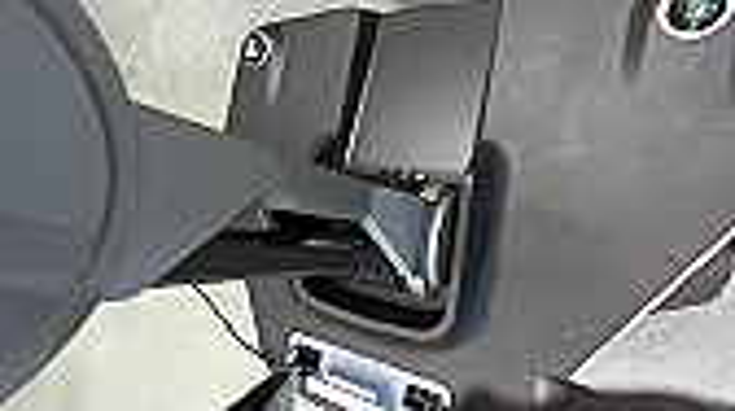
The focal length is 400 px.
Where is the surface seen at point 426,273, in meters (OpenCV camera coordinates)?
(0.054, 0.062, 0.360)

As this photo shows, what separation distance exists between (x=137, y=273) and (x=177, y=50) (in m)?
1.178

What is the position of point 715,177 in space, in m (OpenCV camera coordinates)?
(0.298, -0.024, 0.337)

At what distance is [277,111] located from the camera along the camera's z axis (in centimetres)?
59.3

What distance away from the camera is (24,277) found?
0.362 feet

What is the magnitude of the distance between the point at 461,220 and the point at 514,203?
0.061 metres

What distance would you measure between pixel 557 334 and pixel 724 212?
17.2 centimetres

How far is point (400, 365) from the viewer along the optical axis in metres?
0.453

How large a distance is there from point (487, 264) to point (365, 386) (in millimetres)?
213

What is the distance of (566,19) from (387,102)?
0.232 meters

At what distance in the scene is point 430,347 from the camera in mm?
430

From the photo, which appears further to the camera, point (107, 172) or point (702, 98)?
point (702, 98)

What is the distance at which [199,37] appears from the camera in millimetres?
1085

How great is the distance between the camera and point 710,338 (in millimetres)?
548

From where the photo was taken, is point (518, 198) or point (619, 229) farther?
point (518, 198)

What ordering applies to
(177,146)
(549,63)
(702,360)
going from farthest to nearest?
(702,360), (549,63), (177,146)

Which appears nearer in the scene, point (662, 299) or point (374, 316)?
point (662, 299)

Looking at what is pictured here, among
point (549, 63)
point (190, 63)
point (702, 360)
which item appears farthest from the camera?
point (190, 63)

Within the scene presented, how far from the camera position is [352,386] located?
0.461 metres

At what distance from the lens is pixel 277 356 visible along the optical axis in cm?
56.2

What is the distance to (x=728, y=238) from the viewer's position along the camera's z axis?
325mm

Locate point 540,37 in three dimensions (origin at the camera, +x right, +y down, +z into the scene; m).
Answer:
(0.184, -0.179, 0.419)

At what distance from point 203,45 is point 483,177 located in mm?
968
